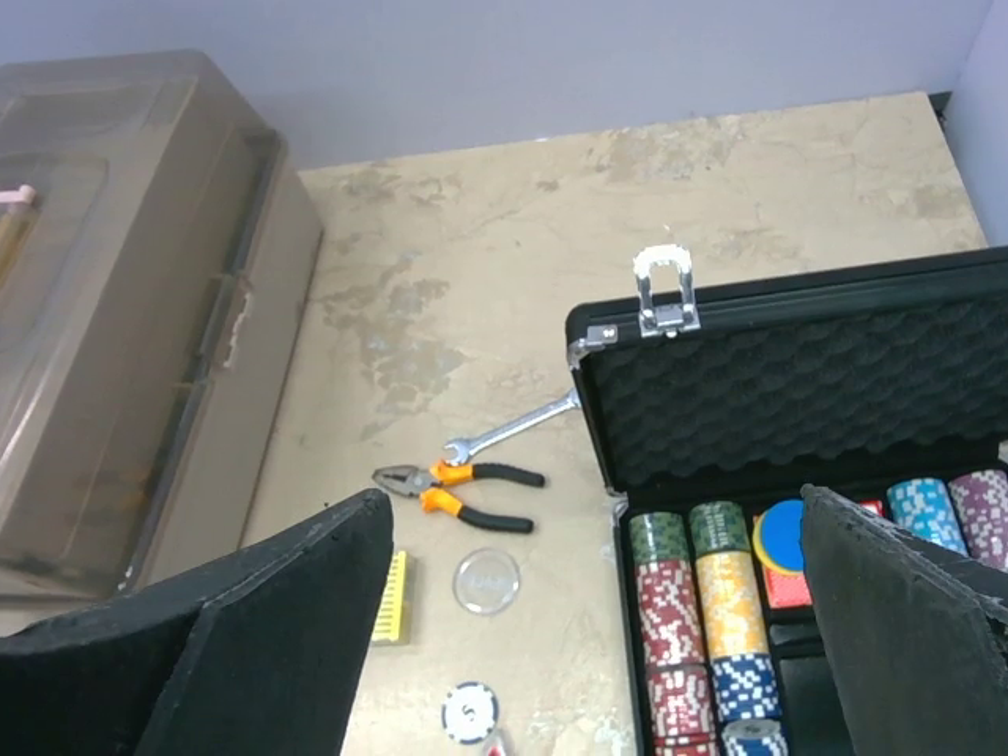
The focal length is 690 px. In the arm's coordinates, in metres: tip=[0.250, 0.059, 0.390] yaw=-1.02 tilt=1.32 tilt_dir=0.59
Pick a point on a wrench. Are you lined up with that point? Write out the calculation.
Wrench: pixel (462, 448)
Going straight down, the gripper lands at: (662, 680)
Error right in the picture ≈ -0.162 m
Error up in the picture ≈ 0.187 m
Picture right, in the arm's axes = (cos(yaw), sin(yaw)) = (cos(-1.02), sin(-1.02)) = (0.523, -0.852)
Picture up, in the arm's axes = (-sin(yaw), cos(yaw)) = (0.852, 0.523)
Move = error right × picture right + error up × picture up = -0.162 × (0.523, -0.852) + 0.187 × (0.852, 0.523) = (0.075, 0.236) m
New position = tip + move = (0.250, 0.059) + (0.075, 0.236) = (0.325, 0.295) m
Length of the move = √(0.075² + 0.236²) = 0.248 m
Lined up (within 0.02 m)? 0.248 ≥ 0.02, so no
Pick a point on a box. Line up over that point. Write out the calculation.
Box: pixel (856, 378)
Going straight down, the gripper lands at: (662, 680)
Error right in the picture ≈ 0.120 m
Error up in the picture ≈ 0.144 m
Picture right, in the arm's axes = (cos(yaw), sin(yaw)) = (cos(-1.02), sin(-1.02)) = (0.523, -0.852)
Picture up, in the arm's axes = (-sin(yaw), cos(yaw)) = (0.852, 0.523)
Move = error right × picture right + error up × picture up = 0.120 × (0.523, -0.852) + 0.144 × (0.852, 0.523) = (0.185, -0.027) m
New position = tip + move = (0.250, 0.059) + (0.185, -0.027) = (0.435, 0.032) m
Length of the move = √(0.185² + (-0.027)²) = 0.187 m
Lined up already (within 0.02 m)? 0.187 ≥ 0.02, so no
